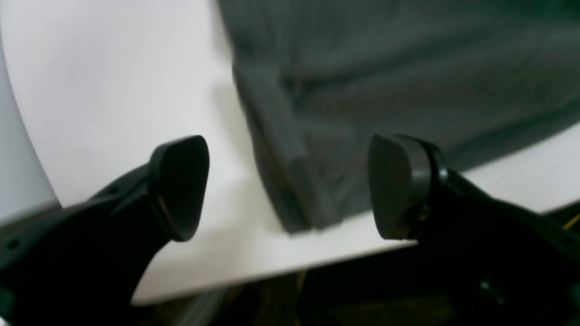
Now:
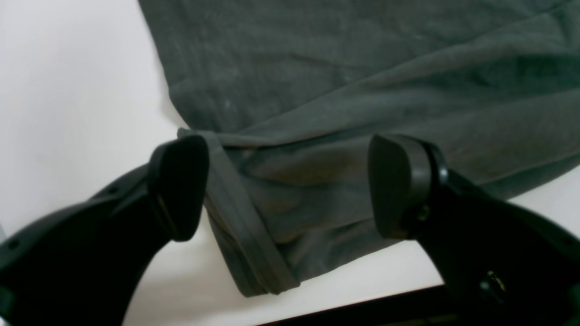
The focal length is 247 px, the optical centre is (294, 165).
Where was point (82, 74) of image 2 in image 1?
[138, 26]
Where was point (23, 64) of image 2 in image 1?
[82, 19]
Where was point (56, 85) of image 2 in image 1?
[113, 38]
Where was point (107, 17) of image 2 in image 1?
out of view
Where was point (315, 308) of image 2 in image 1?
[355, 247]
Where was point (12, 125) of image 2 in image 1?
[70, 79]
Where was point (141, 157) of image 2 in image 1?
[192, 104]
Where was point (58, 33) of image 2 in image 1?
out of view
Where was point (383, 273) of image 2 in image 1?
hidden
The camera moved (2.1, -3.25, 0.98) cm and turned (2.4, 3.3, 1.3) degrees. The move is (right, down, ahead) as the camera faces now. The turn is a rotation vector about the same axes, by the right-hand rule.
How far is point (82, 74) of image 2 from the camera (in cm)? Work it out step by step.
In image 1: (138, 26)
Lens distortion: small
Without the rotation = (138, 26) rotated by (-2.4, -3.3, -1.3) degrees = (118, 38)
Shift in x = 118 - 82 = 36 px
Pixels from centre = 118 - 294 = -176 px
Depth = (focal length * move right - pixels from centre * move ahead) / shift = (247 * 2.1 - (-176) * 0.98) / 36 = (518.7 - (-172.48)) / 36 = 691.18 / 36 = 19.2 cm
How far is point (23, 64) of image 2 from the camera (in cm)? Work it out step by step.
In image 1: (82, 19)
Lens distortion: too large to triangulate
Depth by eye: about 19.7 cm
